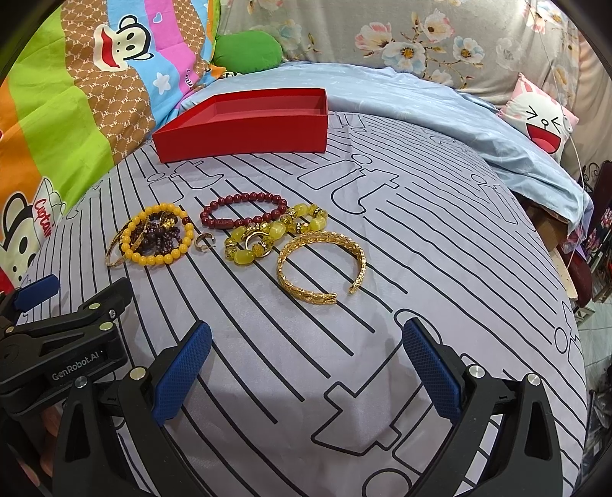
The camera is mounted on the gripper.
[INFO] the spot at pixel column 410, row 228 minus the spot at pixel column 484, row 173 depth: -0.09 m
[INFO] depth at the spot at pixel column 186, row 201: 0.21 m
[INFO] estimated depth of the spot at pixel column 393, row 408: 0.10 m
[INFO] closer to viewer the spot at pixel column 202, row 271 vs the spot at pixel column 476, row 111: the spot at pixel column 202, row 271
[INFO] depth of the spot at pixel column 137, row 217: 0.16 m
